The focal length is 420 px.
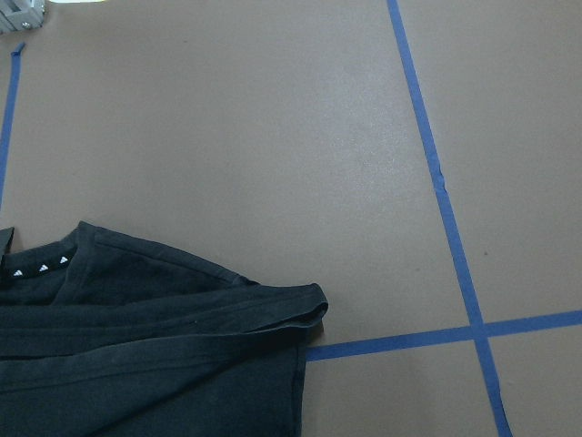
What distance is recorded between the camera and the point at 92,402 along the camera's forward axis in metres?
0.32

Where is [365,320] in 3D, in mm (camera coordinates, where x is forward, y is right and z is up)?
(322, 56, -79)

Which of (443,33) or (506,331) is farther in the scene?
(443,33)

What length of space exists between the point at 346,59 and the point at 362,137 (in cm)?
8.8

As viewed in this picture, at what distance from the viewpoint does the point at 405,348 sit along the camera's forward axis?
312 mm

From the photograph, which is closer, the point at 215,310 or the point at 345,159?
the point at 215,310

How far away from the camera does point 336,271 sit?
0.34 meters

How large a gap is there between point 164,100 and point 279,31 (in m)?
0.14

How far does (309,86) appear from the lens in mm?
402

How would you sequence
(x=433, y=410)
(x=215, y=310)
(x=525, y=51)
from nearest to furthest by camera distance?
1. (x=433, y=410)
2. (x=215, y=310)
3. (x=525, y=51)

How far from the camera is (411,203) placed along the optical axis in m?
0.35

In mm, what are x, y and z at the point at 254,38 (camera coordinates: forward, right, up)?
(429, -39, 182)

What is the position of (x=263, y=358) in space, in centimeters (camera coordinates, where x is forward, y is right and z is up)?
(31.4, -2.2, -10.5)

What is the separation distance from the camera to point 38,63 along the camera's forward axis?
0.44 m

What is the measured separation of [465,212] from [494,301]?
0.241 ft

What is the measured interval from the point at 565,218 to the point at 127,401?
0.37 metres

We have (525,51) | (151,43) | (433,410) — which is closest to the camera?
(433,410)

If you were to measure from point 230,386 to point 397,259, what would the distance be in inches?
6.30

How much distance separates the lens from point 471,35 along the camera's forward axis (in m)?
0.41

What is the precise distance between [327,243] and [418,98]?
0.529ft

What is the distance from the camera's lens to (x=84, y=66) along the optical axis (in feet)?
1.43

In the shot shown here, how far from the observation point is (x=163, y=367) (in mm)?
316

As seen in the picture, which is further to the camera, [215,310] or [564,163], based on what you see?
[564,163]
